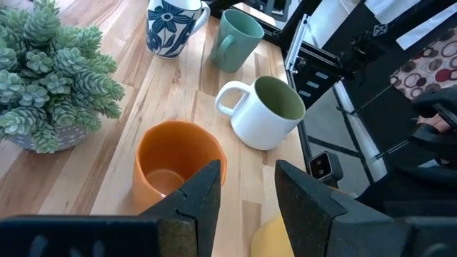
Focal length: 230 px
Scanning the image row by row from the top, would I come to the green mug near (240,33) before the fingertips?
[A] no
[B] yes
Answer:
B
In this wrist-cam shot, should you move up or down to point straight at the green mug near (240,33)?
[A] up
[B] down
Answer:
A
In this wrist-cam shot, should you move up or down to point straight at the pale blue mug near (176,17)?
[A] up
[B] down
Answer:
A
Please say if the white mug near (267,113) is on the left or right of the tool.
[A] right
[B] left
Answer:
A
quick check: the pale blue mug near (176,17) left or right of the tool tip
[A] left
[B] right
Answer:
A
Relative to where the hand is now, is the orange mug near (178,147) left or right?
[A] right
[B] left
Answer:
B
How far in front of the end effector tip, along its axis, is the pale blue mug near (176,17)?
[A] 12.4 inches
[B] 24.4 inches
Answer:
A
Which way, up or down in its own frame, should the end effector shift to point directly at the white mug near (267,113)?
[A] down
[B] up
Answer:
A
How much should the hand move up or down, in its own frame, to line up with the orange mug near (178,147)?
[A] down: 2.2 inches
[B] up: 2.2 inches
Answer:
A
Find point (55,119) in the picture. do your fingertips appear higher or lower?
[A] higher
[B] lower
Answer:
B
